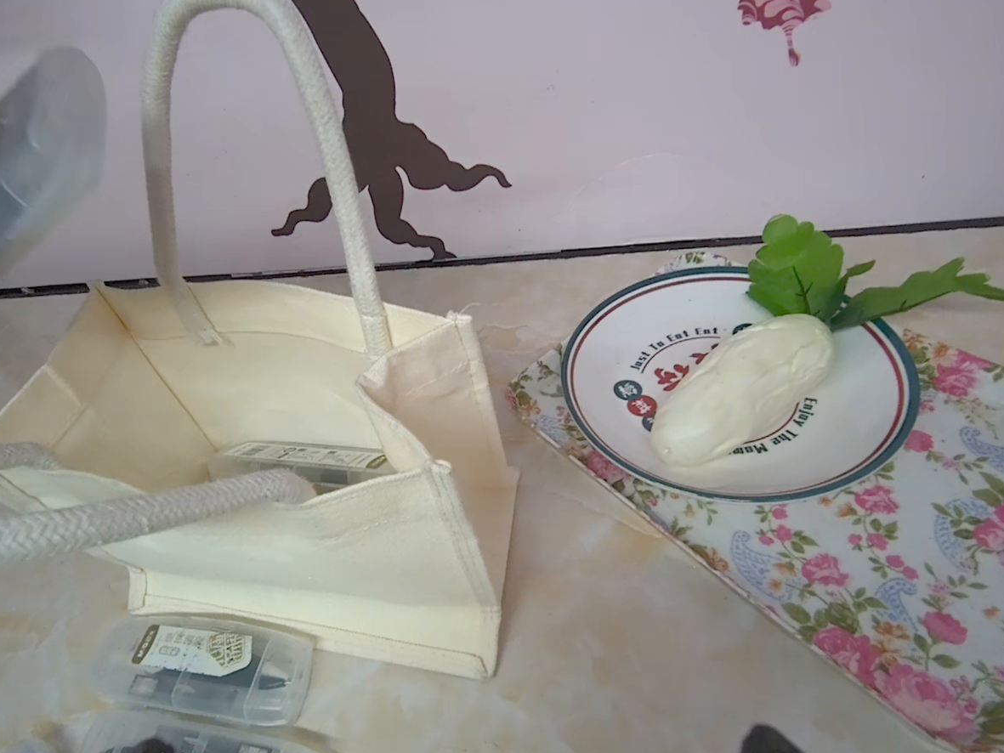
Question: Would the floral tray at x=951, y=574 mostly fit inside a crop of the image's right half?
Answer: yes

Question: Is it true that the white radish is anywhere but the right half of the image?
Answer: no

